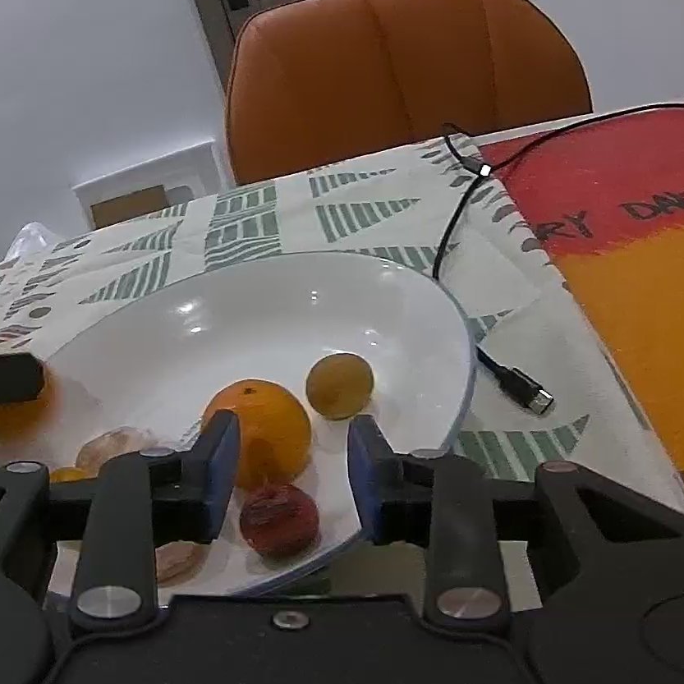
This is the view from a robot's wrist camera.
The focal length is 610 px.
(1) Tell me which way the white plate seen at (157, 358) should move sideways to be centred in the frame. Format: JSON
Solution: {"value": "right"}
(2) How must the small orange fruit seen at (275, 424) translate in the camera frame (left/right, up/down, forward/back) to arrive where the brownish round fruit seen at (339, 383) is? Report lengths in mm. Positive means right and down and forward. Format: JSON
Solution: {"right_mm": 24, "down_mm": -10, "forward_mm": 26}
(3) if the fingers only open to 10 mm, is the brownish round fruit seen at (339, 383) narrow enough for them? Format: JSON
Solution: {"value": false}
(4) To end up at the small orange fruit seen at (275, 424), does the white plate seen at (157, 358) have to move farther from the camera or closer to it? Format: JSON
Solution: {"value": "closer"}
